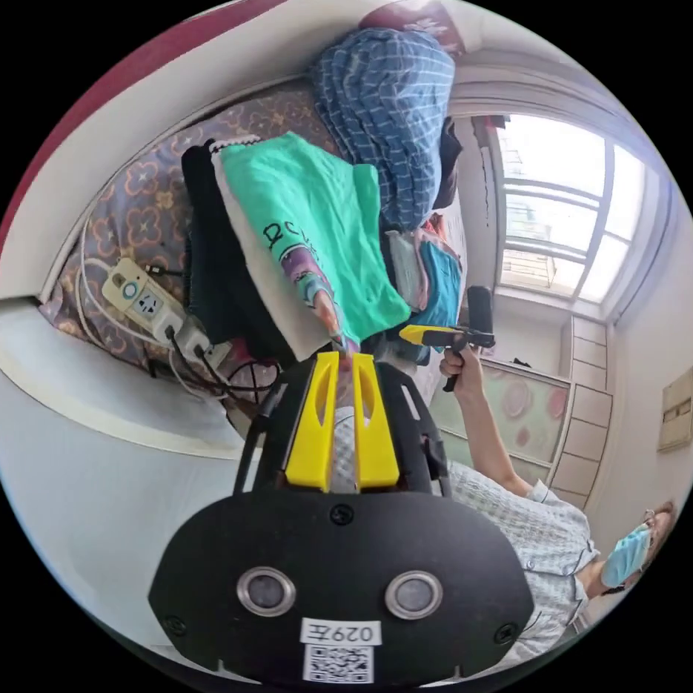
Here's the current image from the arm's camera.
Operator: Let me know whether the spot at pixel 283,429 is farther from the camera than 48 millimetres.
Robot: Yes.
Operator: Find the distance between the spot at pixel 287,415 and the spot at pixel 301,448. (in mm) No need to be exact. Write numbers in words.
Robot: Seventeen millimetres.
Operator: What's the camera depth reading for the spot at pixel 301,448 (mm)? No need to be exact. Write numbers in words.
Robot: Sixty-nine millimetres.
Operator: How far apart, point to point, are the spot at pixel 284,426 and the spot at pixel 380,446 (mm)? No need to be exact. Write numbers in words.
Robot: Thirty-eight millimetres.
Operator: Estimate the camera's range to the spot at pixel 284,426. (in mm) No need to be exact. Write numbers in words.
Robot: Seventy-six millimetres.
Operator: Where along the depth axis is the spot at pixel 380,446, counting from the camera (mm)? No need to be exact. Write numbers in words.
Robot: Seventy millimetres.
